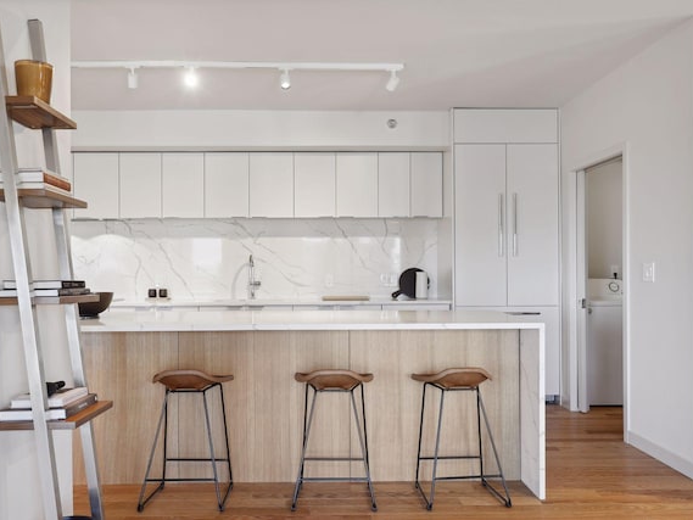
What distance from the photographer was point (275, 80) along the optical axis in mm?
4202

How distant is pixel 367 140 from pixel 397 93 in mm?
654

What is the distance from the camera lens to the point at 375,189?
5326mm

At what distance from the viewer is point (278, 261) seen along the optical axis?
5.67 meters

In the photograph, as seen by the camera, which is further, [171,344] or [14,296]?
[171,344]

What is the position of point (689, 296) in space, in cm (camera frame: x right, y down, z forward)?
(186, 20, 328)

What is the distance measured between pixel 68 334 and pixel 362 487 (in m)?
1.73

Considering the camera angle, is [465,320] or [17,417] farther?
[465,320]

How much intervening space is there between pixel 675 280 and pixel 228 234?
374 centimetres

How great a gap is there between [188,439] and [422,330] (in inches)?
55.6

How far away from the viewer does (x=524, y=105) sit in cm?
498

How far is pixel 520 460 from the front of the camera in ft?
10.8

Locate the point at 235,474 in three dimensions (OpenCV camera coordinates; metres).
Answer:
(-0.61, 1.17, 3.23)

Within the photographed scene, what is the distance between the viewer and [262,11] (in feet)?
10.0

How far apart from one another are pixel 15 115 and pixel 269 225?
361cm

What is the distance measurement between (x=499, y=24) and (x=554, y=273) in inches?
96.1

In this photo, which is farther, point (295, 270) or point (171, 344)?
point (295, 270)

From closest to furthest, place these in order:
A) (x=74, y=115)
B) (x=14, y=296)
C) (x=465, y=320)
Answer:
(x=14, y=296)
(x=465, y=320)
(x=74, y=115)

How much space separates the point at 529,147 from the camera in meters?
5.09

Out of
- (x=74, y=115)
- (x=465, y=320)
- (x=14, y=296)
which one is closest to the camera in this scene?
(x=14, y=296)

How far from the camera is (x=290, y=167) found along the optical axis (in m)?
5.28

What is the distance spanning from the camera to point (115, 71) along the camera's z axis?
394 centimetres

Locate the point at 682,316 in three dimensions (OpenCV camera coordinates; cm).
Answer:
(186, 31, 335)
